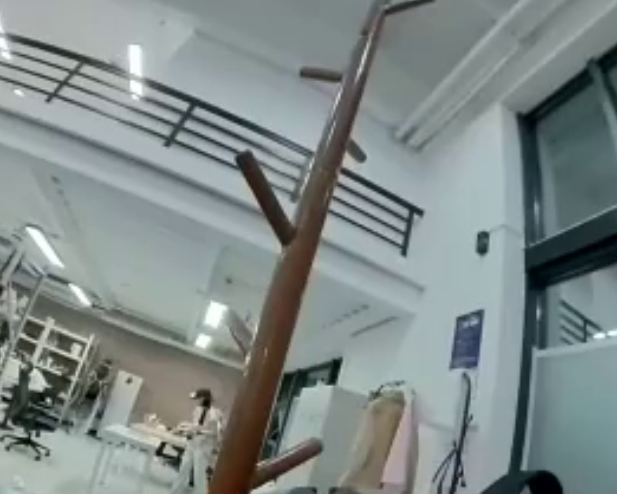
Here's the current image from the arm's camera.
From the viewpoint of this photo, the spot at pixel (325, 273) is 3.22 m away.
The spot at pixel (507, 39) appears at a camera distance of 3.22 m.
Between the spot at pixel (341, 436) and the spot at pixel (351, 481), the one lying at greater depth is the spot at pixel (341, 436).
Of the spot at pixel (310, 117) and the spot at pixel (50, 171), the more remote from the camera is the spot at pixel (310, 117).
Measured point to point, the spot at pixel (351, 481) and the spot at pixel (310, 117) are 3.61 m apart.
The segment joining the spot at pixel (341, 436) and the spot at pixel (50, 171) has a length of 3.56 m.
